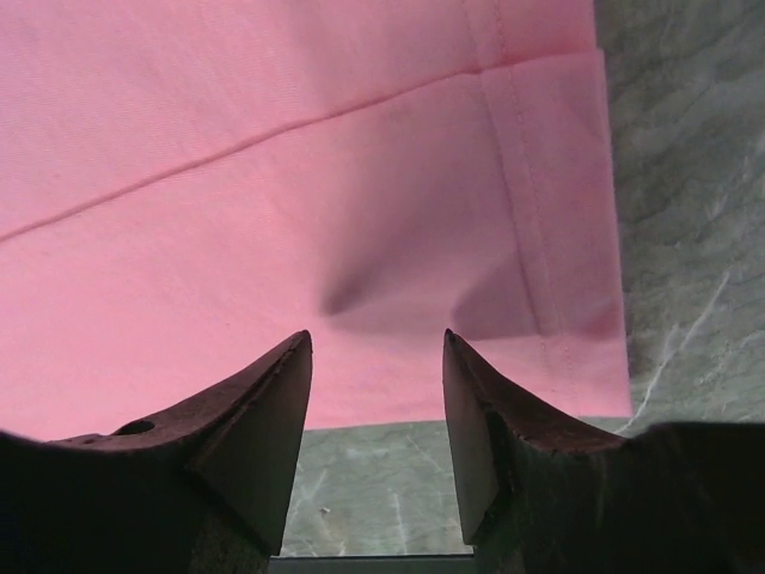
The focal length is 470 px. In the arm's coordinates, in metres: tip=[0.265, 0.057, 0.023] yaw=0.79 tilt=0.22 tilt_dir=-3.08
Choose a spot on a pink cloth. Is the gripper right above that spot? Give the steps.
Pink cloth: at (234, 173)
Where the gripper would land: (382, 313)
Offset right in the image ≈ -0.041 m
Offset up in the image ≈ 0.050 m
Image right, in the arm's axes = (cos(yaw), sin(yaw)) = (cos(0.79), sin(0.79)) = (0.704, 0.710)
Image up, in the arm's axes = (-sin(yaw), cos(yaw)) = (-0.710, 0.704)
Move = offset right × image right + offset up × image up = -0.041 × (0.704, 0.710) + 0.050 × (-0.710, 0.704) = (-0.064, 0.006) m
New position = tip + move = (0.265, 0.057) + (-0.064, 0.006) = (0.201, 0.063) m
Length of the move = √((-0.064)² + 0.006²) = 0.064 m
Lined up (within 0.02 m)? 0.064 ≥ 0.02, so no
